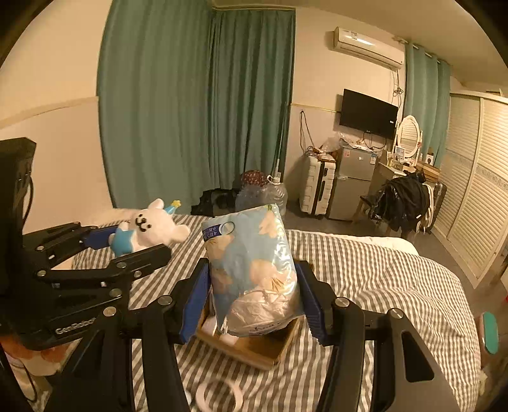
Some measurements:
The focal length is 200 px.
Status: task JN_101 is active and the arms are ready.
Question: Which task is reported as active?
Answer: The active task is JN_101.

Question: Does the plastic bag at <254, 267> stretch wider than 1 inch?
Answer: yes

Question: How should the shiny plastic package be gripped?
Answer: Gently, without puncturing the plastic.

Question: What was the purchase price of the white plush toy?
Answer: The photo cannot show that.

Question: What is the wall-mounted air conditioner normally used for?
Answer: Cooling the air in a room.

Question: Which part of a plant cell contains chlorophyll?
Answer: Chlorophyll is contained in the chloroplasts.

